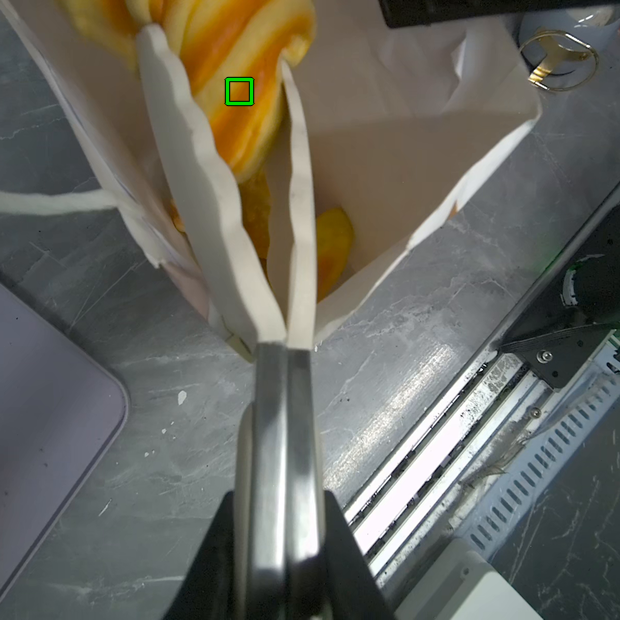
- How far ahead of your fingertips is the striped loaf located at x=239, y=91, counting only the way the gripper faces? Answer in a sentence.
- The approach depth from the fingertips to the striped loaf located at x=239, y=91 is about 6.3 cm.
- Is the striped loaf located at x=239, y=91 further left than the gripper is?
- Yes
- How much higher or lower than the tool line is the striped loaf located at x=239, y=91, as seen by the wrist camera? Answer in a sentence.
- The end-effector-frame vertical offset from the gripper line to the striped loaf located at x=239, y=91 comes out to 9.7 cm up.
